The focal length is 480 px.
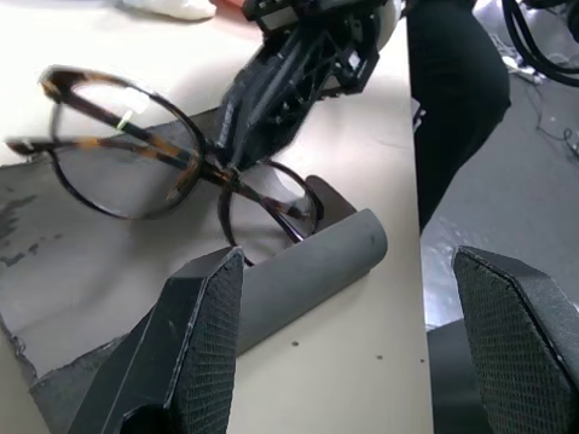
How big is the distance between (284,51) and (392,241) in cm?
11.4

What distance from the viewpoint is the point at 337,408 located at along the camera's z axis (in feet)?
0.600

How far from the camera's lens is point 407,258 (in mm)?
247

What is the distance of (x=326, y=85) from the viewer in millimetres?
223

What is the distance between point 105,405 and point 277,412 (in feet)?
0.422

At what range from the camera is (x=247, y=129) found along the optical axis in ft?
0.590

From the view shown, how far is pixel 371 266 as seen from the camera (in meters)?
0.227

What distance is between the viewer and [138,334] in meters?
0.071

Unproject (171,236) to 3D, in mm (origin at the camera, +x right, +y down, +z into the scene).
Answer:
(-56, 9, 230)

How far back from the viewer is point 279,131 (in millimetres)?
198

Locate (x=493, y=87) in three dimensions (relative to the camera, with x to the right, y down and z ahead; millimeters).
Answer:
(394, -250, 904)

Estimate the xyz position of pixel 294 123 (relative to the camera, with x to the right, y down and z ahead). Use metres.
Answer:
(0.002, -0.040, 0.205)

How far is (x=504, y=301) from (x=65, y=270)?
183 mm

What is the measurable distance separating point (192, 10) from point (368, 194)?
0.243m

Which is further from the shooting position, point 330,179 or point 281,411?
point 330,179

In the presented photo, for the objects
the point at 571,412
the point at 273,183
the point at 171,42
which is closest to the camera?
the point at 571,412

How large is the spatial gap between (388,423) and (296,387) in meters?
0.038

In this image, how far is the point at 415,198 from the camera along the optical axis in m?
0.283

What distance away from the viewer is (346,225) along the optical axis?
0.218m

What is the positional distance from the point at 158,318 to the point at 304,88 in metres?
0.148

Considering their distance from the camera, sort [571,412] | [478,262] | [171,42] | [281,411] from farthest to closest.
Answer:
[171,42] → [281,411] → [478,262] → [571,412]

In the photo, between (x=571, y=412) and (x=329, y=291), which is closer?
(x=571, y=412)

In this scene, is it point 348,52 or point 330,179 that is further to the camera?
point 330,179
